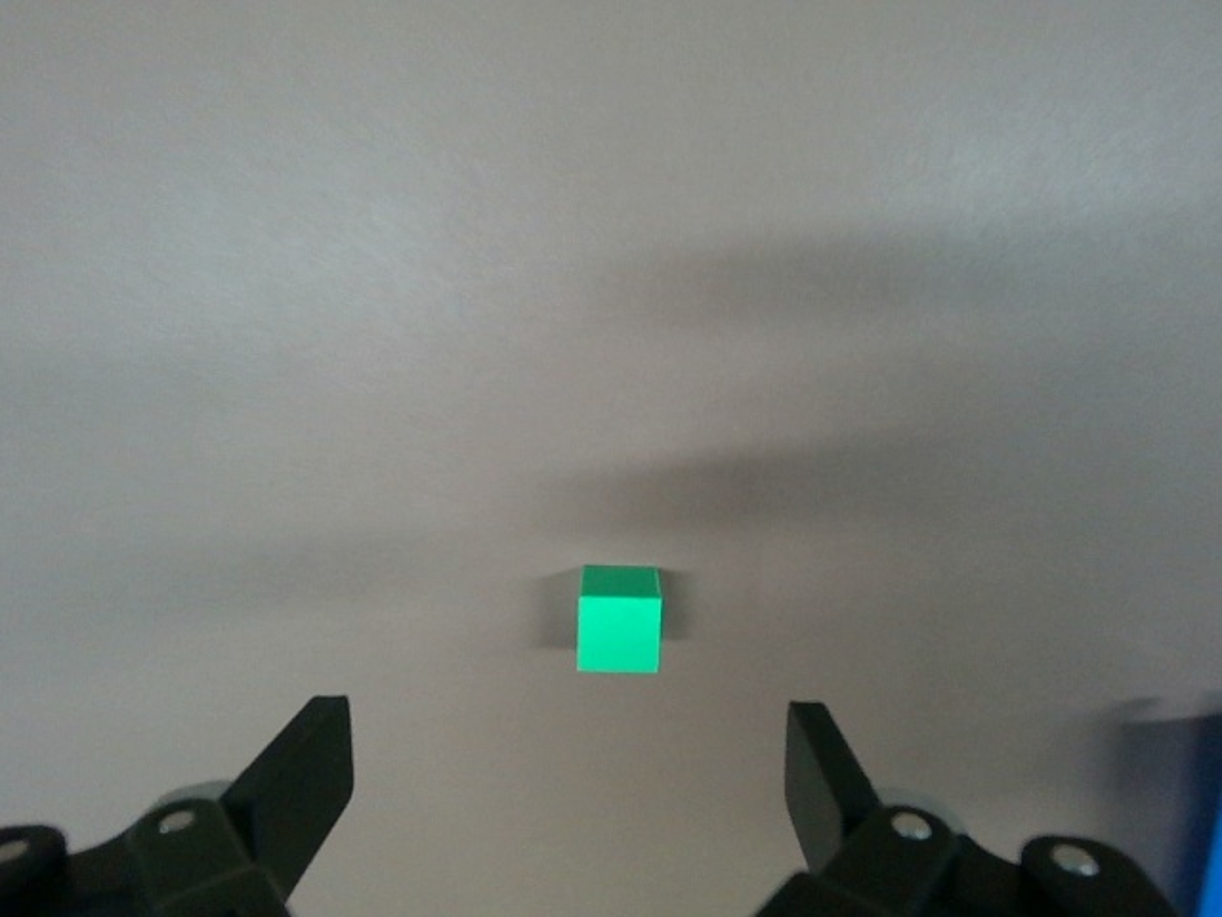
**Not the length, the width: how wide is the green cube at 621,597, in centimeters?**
Close to 3.4cm.

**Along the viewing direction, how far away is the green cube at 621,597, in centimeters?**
Maybe 30.8cm.

